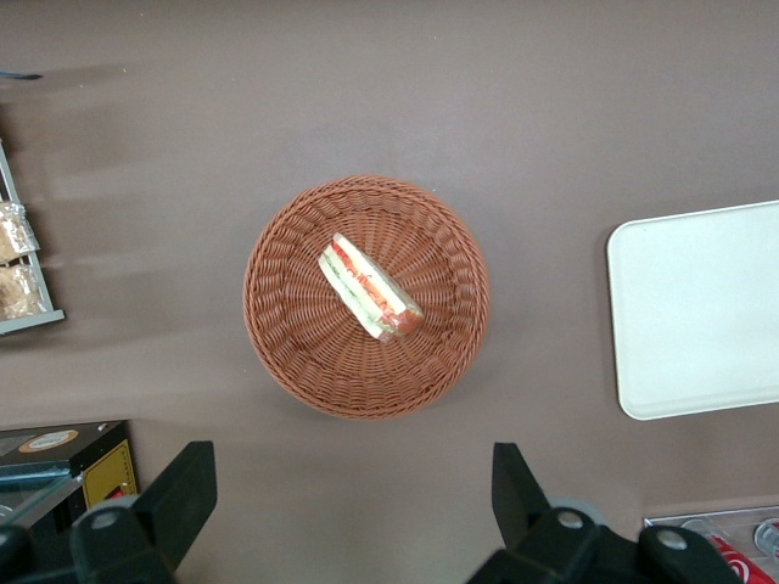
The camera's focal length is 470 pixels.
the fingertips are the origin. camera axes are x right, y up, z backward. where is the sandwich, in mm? (-13, 63, -346)
